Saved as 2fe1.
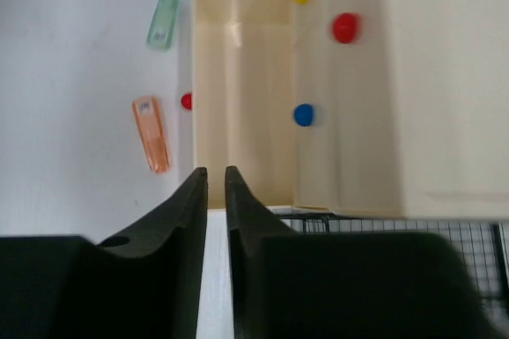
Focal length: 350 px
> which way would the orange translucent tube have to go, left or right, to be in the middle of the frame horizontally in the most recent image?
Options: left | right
right
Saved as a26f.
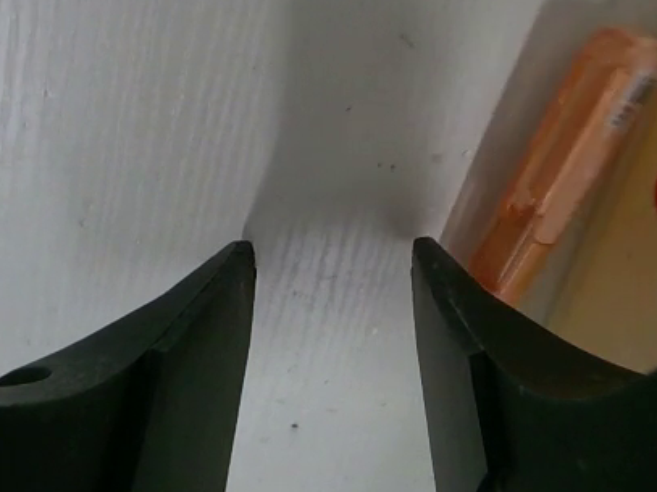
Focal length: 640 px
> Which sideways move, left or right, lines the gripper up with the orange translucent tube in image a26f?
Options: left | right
right
